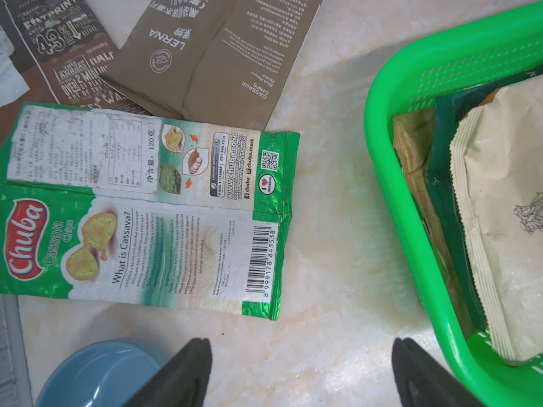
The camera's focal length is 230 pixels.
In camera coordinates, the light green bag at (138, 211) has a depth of 0.251 metres.
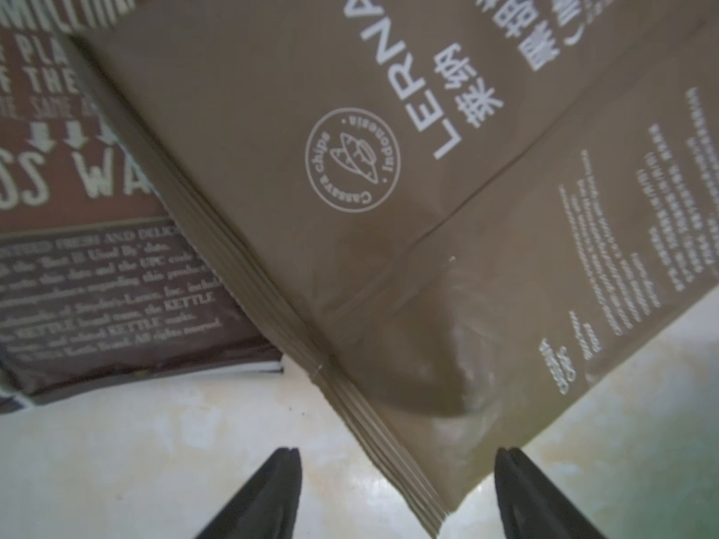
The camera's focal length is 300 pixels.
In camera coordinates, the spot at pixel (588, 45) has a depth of 0.092 metres.
